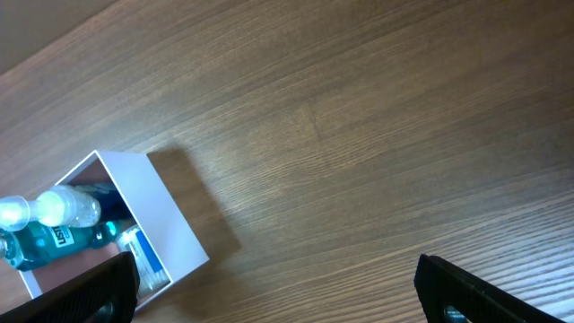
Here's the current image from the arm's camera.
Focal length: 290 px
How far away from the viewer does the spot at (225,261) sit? 16.3 in
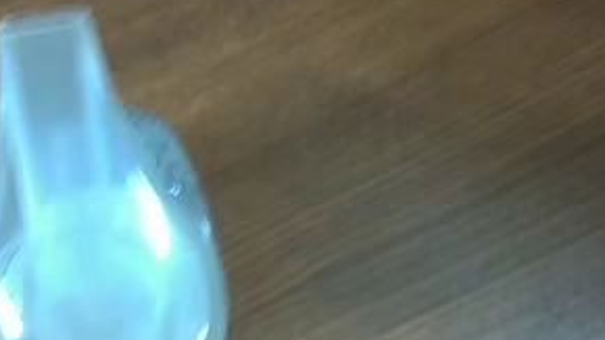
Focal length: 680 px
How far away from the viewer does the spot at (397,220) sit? 10.6 in
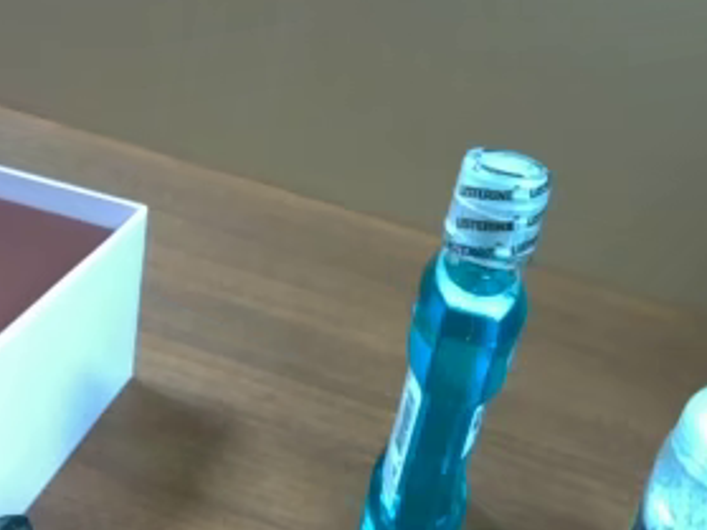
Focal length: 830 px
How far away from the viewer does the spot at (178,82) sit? 25.5 in
